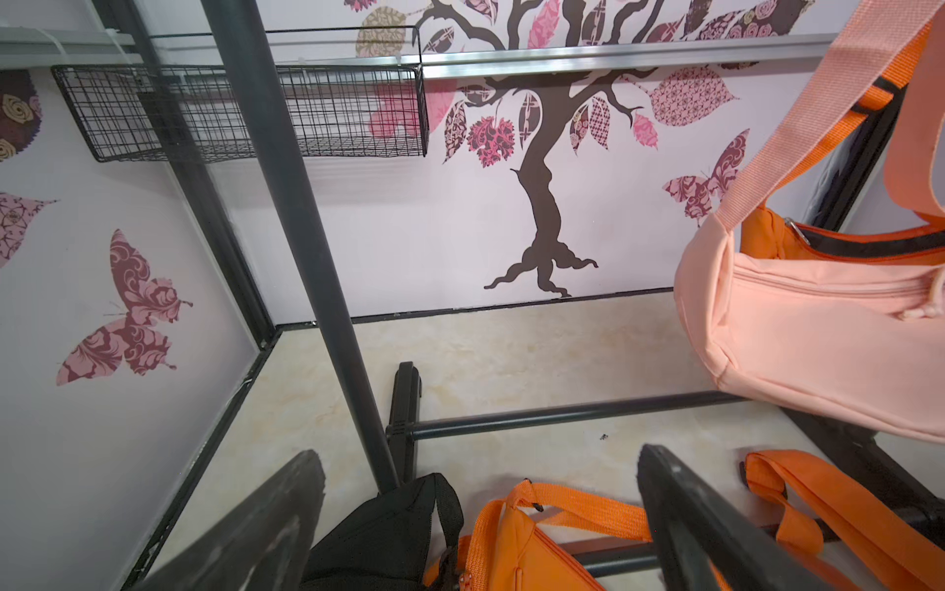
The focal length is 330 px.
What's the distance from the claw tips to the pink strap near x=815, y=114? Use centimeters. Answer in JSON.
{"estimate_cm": 28}
